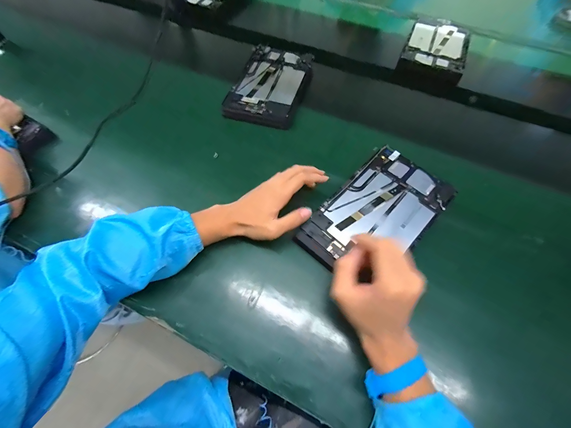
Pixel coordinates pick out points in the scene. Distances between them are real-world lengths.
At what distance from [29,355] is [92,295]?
8.0 cm

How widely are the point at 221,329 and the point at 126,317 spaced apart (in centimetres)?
63.2

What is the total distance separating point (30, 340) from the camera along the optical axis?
25.4 cm

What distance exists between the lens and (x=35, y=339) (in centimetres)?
25.8

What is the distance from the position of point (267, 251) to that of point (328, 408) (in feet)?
0.724

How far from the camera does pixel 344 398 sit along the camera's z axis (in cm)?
32.6

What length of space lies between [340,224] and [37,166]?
0.617 meters

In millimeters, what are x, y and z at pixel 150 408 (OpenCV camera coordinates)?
(-215, 309, 406)

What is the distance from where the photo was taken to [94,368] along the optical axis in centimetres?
92.8

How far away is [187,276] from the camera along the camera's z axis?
395mm

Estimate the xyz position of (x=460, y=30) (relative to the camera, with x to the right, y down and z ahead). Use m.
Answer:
(0.478, -0.503, 0.701)

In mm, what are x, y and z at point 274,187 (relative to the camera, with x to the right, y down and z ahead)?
(-18, -42, 401)

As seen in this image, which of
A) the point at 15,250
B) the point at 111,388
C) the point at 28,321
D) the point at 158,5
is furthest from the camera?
the point at 158,5

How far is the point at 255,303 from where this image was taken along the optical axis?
380 mm

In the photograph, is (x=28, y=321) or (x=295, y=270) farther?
(x=295, y=270)

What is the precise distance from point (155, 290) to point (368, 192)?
0.378 metres

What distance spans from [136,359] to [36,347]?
91.5cm

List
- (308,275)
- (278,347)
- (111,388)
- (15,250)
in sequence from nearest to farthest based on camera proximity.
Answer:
(278,347)
(308,275)
(15,250)
(111,388)

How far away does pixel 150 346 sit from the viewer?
3.351 feet

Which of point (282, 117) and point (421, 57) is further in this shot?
point (421, 57)

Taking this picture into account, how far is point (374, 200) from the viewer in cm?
42.8

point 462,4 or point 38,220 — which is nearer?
point 38,220

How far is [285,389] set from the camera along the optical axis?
13.12 inches
